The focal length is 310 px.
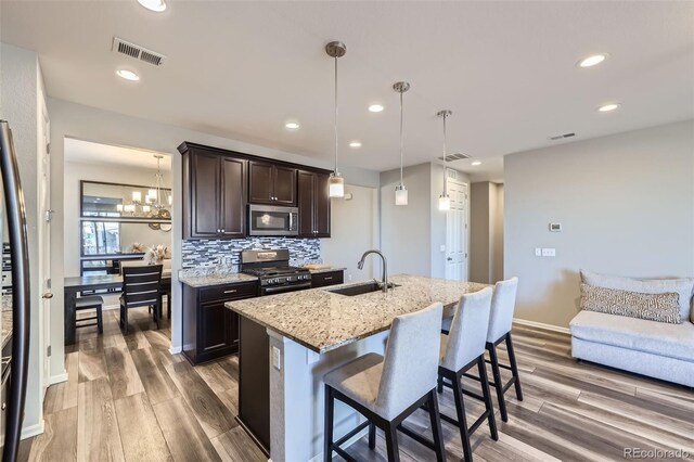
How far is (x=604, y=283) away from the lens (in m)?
3.66

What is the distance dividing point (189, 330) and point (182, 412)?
1139 millimetres

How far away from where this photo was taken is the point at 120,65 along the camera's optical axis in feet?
7.46

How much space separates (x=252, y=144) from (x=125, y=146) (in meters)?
1.45

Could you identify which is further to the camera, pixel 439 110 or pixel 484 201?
pixel 484 201

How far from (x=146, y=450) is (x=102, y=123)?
297 centimetres

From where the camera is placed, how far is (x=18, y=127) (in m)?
2.06

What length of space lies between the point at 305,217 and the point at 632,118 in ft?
13.3

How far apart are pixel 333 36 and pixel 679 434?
360 centimetres

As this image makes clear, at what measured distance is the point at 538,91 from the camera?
2.65m

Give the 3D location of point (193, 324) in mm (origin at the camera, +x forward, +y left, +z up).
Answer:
(3266, 1636, -1000)

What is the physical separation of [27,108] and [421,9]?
2658mm

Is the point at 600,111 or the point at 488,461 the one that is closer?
the point at 488,461

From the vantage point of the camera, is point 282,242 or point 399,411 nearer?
point 399,411

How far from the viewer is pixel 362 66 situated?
7.37 ft

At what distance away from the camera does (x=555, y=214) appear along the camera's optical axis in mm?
4281

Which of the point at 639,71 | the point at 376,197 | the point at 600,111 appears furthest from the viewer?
the point at 376,197

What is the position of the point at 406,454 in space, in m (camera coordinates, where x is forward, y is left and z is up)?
(1.98, -0.38, -1.45)

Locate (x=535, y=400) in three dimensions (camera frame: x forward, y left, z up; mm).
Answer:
(2580, -1585, -1430)

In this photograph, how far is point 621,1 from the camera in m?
1.64

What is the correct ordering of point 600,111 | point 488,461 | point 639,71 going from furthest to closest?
point 600,111 > point 639,71 > point 488,461

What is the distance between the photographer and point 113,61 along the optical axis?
87.3 inches

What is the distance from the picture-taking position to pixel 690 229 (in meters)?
3.36
